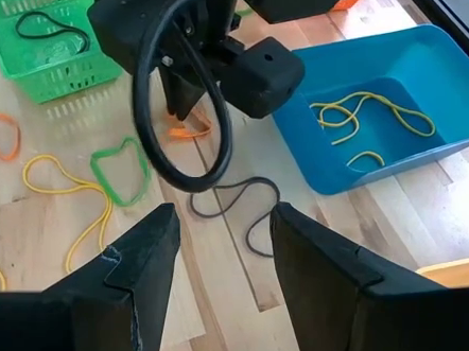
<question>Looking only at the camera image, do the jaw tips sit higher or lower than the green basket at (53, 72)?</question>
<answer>Lower</answer>
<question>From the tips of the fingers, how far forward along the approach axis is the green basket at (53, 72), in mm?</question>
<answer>~208mm</answer>
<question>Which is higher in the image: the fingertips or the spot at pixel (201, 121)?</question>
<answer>The spot at pixel (201, 121)</answer>
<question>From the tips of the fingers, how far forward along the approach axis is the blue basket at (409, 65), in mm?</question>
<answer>~290mm</answer>
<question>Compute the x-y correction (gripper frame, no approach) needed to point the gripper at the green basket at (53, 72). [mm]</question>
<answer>Left: 134mm, up: 23mm</answer>
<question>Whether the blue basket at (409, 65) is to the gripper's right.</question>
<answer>Yep</answer>
